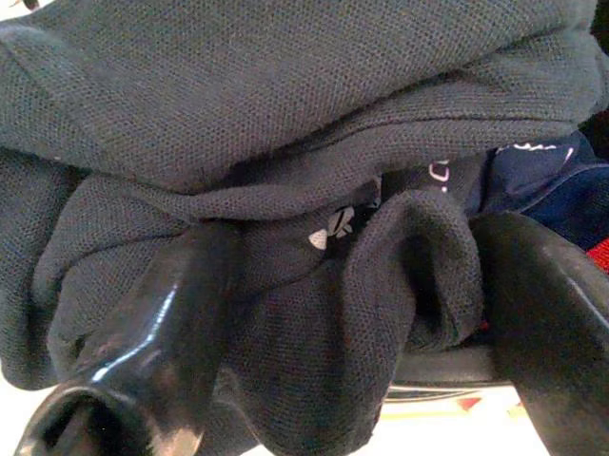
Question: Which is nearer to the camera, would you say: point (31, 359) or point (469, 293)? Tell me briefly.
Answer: It's point (469, 293).

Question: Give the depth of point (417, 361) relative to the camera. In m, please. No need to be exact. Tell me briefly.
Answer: It's about 0.09 m away.

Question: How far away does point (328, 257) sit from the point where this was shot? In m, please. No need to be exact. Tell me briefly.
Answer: 0.09 m, roughly.

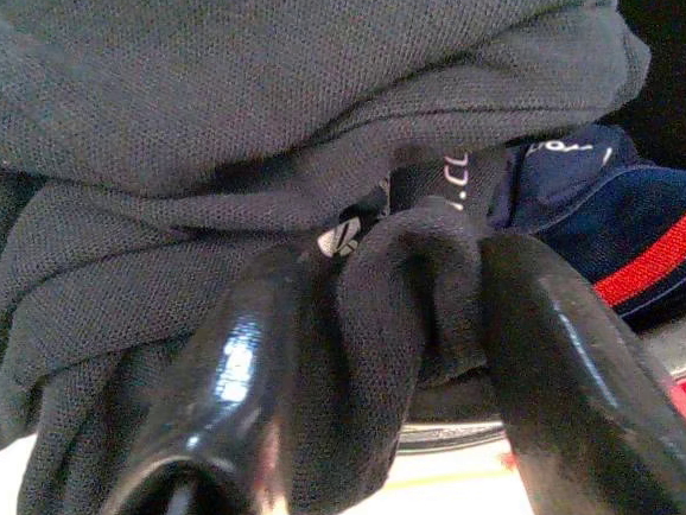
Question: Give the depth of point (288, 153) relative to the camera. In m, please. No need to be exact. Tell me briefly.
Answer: It's about 0.09 m away.

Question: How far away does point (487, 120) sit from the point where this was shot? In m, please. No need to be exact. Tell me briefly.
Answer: 0.09 m, roughly.

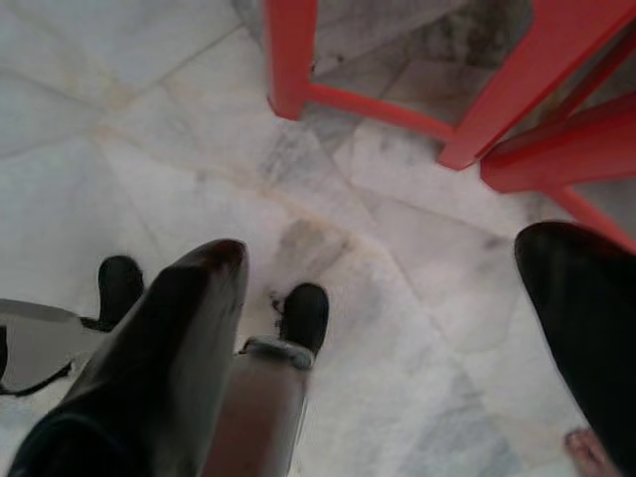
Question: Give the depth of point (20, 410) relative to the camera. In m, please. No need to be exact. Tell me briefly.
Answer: It's about 0.66 m away.

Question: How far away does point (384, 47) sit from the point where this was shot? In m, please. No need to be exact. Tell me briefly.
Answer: 0.64 m, roughly.

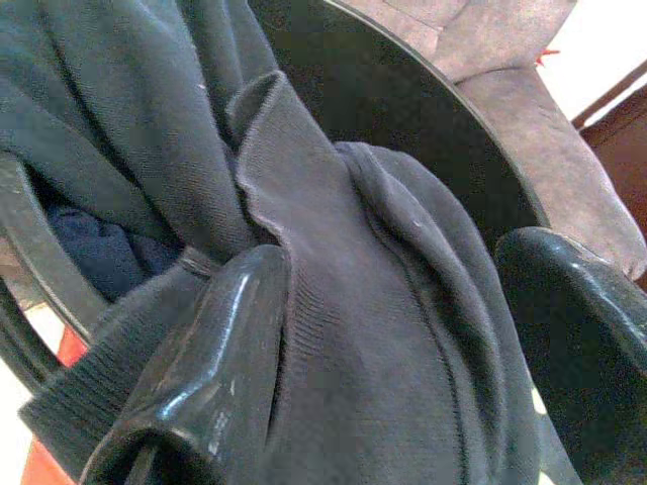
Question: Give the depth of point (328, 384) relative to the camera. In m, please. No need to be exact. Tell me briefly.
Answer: It's about 0.10 m away.

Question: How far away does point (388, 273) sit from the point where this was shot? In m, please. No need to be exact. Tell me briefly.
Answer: 0.14 m, roughly.

